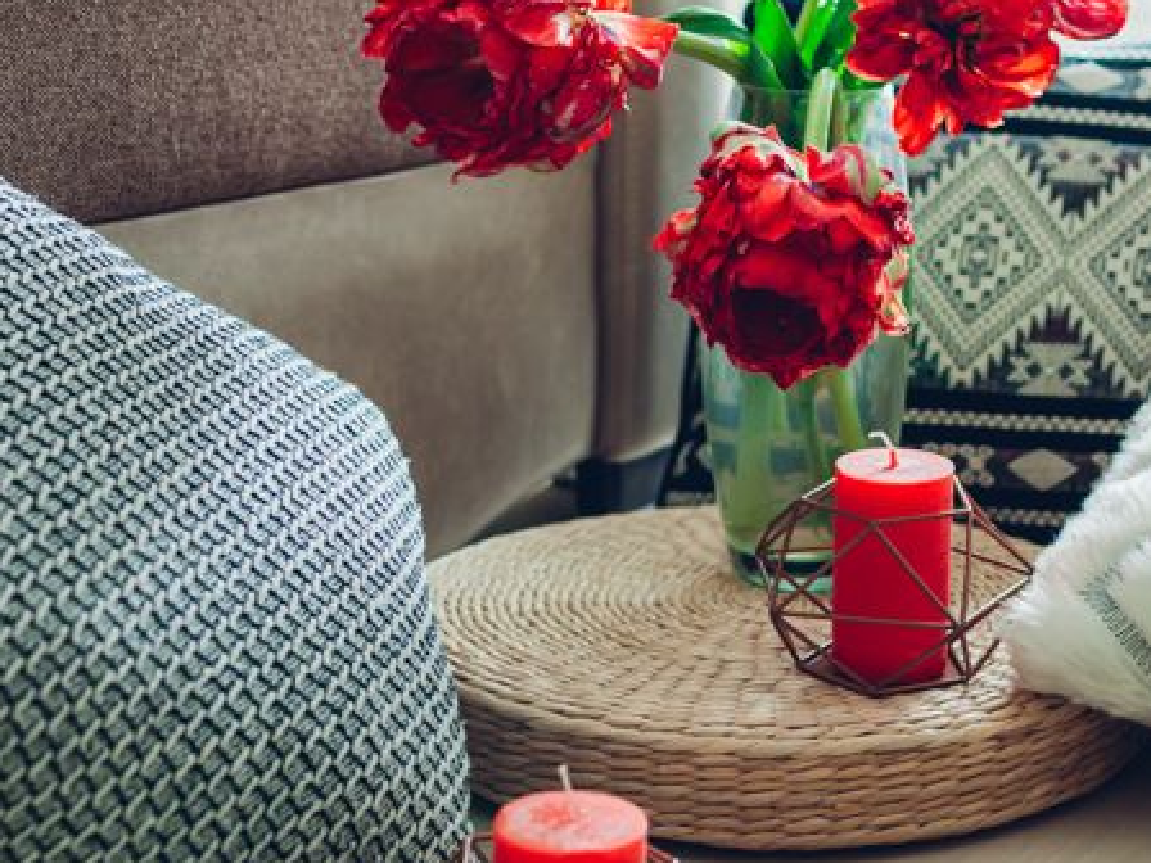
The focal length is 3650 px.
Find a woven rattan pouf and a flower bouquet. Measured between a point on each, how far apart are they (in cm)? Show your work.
Woven rattan pouf: at (728, 702), depth ~ 173.4 cm
Flower bouquet: at (833, 55), depth ~ 178.9 cm
Difference in the image plane ~ 31.5 cm
Depth difference = 178.9 - 173.4 = 5.5 cm
Straight-line distance = sqrt(difference in the image plane**2 + depth difference**2) = sqrt(31.5**2 + 5.5**2) = 32.0 cm
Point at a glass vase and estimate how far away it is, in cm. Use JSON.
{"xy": [825, 399], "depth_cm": 182.9}
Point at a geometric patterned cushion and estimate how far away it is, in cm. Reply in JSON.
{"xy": [6, 568], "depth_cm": 142.8}
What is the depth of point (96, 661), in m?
1.438
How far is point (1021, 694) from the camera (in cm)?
175.4
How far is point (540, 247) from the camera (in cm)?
212.6
